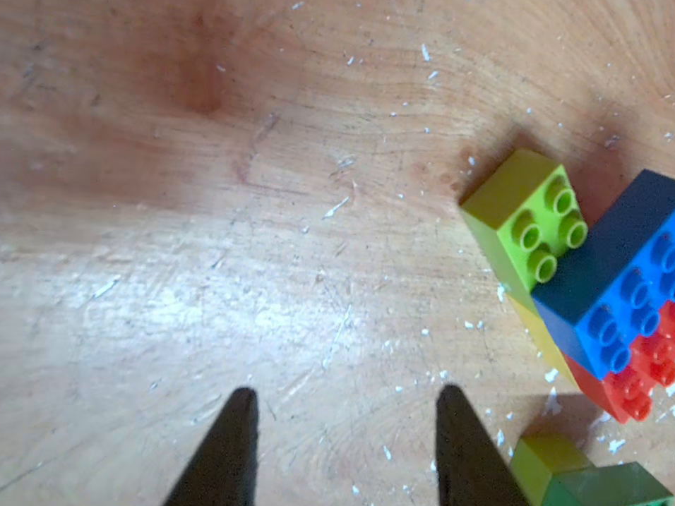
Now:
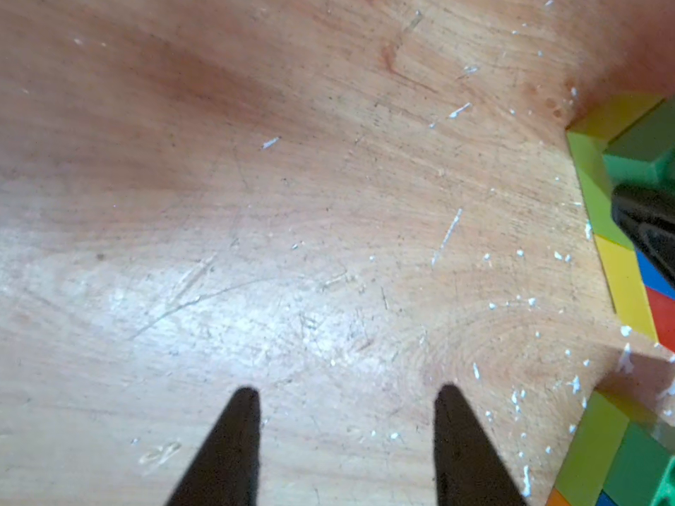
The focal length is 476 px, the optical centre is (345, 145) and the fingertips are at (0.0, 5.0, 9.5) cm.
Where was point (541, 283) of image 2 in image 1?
[452, 355]
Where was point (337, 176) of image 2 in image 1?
[195, 305]
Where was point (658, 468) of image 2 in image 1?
out of view
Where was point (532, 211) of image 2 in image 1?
[435, 289]
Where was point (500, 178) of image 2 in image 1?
[395, 265]
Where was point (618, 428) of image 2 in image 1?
[542, 479]
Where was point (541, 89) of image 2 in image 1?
[433, 166]
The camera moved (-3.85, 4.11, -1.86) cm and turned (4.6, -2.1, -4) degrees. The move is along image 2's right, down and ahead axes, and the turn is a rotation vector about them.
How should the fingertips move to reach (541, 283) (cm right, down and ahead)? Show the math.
Same point in image 1: (452, 355)
Lens distortion: small
Corrected for the turn = (452, 355) rotated by (-4.6, 2.1, 4) degrees = (458, 413)
Shift in y = 413 - 283 = 130 px
Pixels from centre = 413 - 145 = 268 px
Depth = (focal length * move down - pixels from centre * move ahead) / shift = (476 * 4.11 - 268 * (-1.86)) / 130 = (1956.36 - (-498.48)) / 130 = 2454.84 / 130 = 18.9 cm
Right of the camera ≈ 7.8 cm
Down from the camera ≈ 5.2 cm
Offset = (right, down, depth) - fingertips = (7.8, 5.2, 18.9) - (0.0, 5.0, 9.5) = (7.8, 0.2, 9.4) cm
Is that point where the fingertips would close? no
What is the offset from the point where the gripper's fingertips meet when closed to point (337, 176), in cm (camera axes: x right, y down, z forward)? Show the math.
Same point in image 1: (195, 305)
Lens distortion: small
Corrected for the turn = (195, 305) rotated by (-4.6, 2.1, 4) degrees = (198, 336)
Shift in y = 336 - 176 = 160 px
Pixels from centre = 336 - 145 = 191 px
Depth = (focal length * move down - pixels from centre * move ahead) / shift = (476 * 4.11 - 191 * (-1.86)) / 160 = (1956.36 - (-355.26)) / 160 = 2311.62 / 160 = 14.4 cm
Right of the camera = (x - centre x) * depth / focal length = (337 - 345) * 14.4 / 476 = -0.2 cm
Down from the camera = (y - centre y) * depth / focal length = (176 - 145) * 14.4 / 476 = 0.9 cm
Offset = (right, down, depth) - fingertips = (-0.2, 0.9, 14.4) - (0.0, 5.0, 9.5) = (-0.2, -4.1, 4.9) cm
Is that point where the fingertips would close? no
